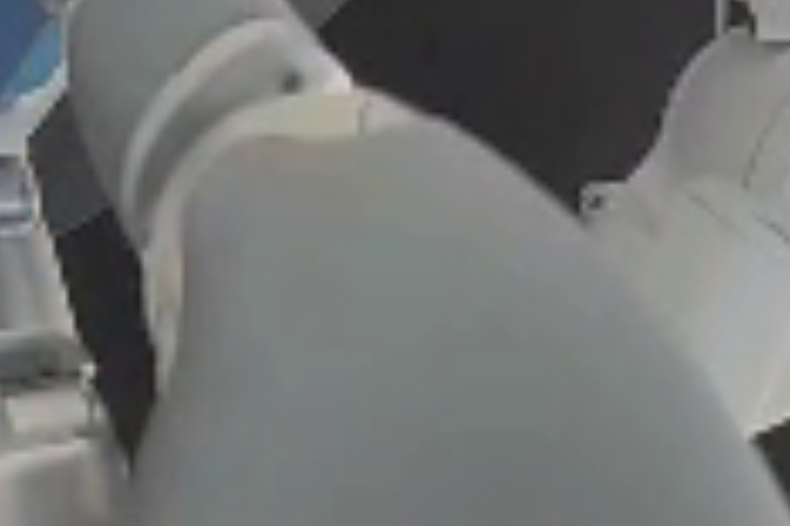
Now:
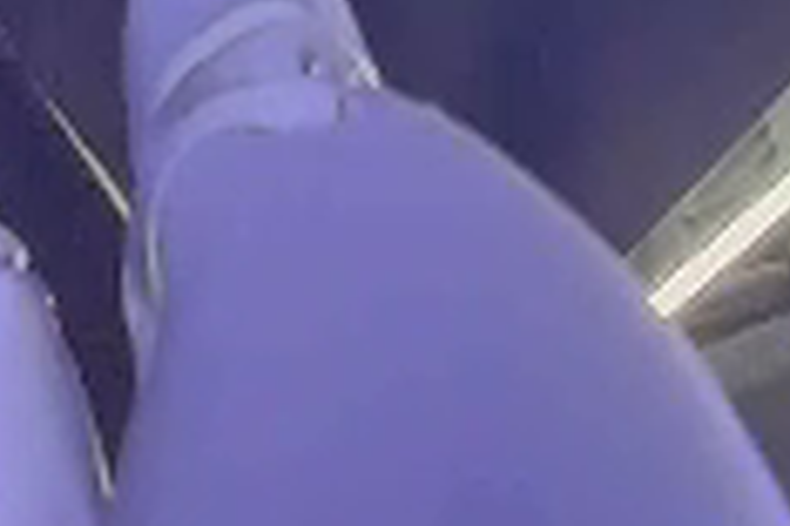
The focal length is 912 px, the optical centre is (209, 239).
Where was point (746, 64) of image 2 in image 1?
out of view
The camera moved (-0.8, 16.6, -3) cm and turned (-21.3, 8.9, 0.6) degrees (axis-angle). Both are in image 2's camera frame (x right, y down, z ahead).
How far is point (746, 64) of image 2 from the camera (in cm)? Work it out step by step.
Same point in image 1: out of view, so can't triangulate
Depth ≈ 123.6 cm
